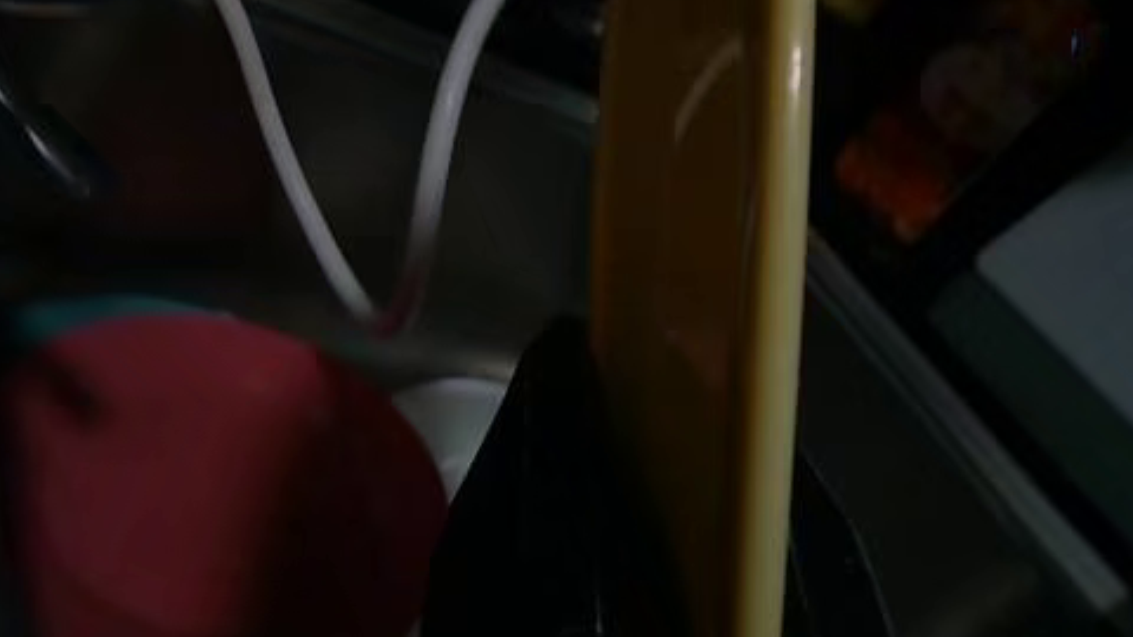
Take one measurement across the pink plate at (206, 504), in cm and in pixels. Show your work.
Real span ≈ 19.1 cm
Edges: (10, 529), (436, 476)
Apparent span = sqrt((436 - 10)^2 + (529 - 476)^2) = 429 px
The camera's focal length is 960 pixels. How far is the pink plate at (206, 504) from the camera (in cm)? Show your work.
Distance from the camera = focal length * real span / apparent span = 960 * 19.1 / 429 = 42.7 cm
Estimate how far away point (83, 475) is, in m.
0.401
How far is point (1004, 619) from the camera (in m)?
0.502
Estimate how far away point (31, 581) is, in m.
0.355
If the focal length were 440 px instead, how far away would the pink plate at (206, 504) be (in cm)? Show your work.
Distance from the camera = focal length * real span / apparent span = 440 * 19.1 / 429 = 19.6 cm
